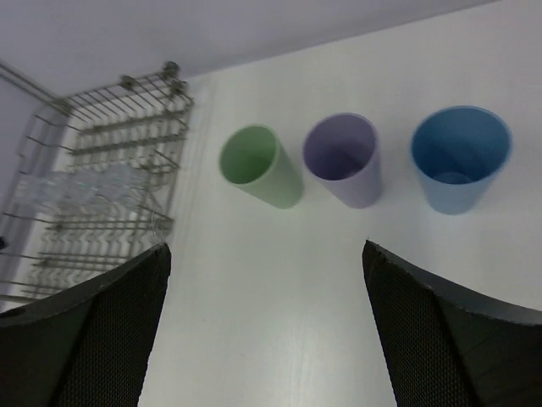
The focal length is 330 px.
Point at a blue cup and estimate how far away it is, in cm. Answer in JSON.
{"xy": [461, 144], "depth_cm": 36.0}
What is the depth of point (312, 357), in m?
0.424
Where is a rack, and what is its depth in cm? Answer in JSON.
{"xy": [130, 122], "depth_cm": 75.1}
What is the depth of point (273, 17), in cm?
57.1
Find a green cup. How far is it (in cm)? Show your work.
Location: (255, 163)
Edge pixels: (236, 132), (279, 208)
Span in the image = √((279 - 236)² + (208 - 132)²) = 87 px
Real span ≈ 12.7 cm
Distance = focal length · real span / span in the image = 330 · 12.7 / 87 = 48.2 cm
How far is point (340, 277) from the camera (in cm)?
44.4
